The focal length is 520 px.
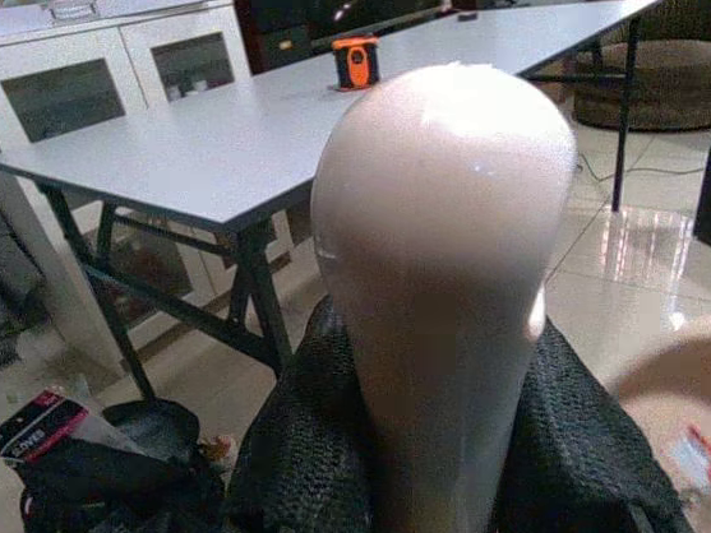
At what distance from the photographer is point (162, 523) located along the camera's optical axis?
0.725 meters

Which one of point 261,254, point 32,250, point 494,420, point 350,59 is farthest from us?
point 32,250

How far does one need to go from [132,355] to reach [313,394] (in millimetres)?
1068

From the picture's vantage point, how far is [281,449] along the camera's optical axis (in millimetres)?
58

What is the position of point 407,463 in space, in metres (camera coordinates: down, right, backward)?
(0.023, 0.006, -0.060)

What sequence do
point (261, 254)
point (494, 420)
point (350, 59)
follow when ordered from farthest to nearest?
point (350, 59), point (261, 254), point (494, 420)

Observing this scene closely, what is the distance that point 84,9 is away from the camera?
3.517 ft

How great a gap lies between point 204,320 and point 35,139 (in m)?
0.646

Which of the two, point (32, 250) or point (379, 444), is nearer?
point (379, 444)

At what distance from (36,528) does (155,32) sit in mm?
994

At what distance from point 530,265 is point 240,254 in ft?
1.682

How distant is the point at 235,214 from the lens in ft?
1.576

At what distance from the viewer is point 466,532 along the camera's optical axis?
6.8 centimetres

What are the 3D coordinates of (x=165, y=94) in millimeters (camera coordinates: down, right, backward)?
(-399, -441, -1226)

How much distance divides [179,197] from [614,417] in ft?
1.766

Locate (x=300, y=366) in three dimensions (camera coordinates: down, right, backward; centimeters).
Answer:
(1.3, -0.7, -6.6)

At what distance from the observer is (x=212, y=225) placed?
19.07 inches

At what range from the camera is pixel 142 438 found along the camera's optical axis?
0.880 metres

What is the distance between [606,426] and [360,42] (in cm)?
87.6

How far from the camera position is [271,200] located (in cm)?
50.7

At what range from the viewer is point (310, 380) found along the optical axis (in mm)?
63

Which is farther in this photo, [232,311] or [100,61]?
[100,61]

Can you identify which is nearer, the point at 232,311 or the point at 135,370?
the point at 232,311
